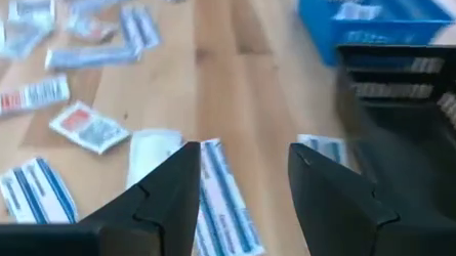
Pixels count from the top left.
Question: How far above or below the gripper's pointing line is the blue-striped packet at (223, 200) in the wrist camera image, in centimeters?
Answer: down 8.0 centimetres

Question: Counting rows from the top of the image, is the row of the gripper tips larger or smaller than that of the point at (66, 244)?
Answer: smaller

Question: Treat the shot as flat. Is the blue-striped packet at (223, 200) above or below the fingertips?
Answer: below

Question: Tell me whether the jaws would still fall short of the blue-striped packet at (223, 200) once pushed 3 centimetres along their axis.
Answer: yep

